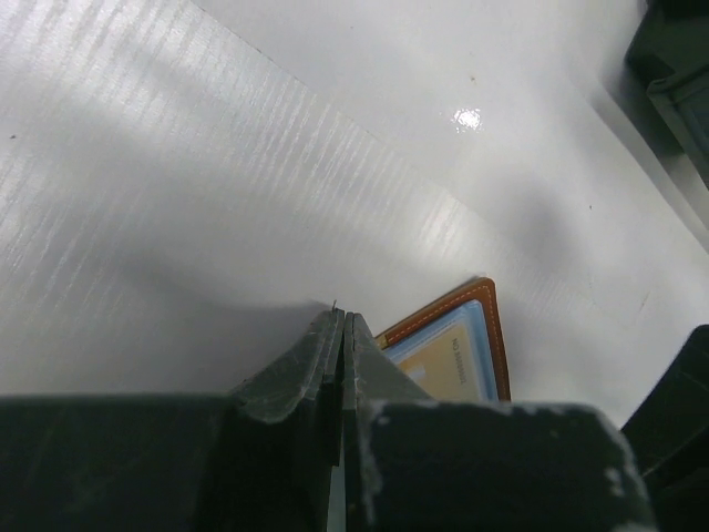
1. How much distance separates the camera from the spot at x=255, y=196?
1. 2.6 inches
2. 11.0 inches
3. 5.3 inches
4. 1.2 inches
3.
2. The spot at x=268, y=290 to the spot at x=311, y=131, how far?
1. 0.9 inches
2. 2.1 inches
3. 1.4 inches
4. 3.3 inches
2.
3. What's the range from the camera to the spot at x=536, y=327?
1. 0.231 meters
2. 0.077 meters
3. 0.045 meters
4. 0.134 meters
1.
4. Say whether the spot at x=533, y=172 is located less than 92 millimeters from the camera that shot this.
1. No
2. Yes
1.
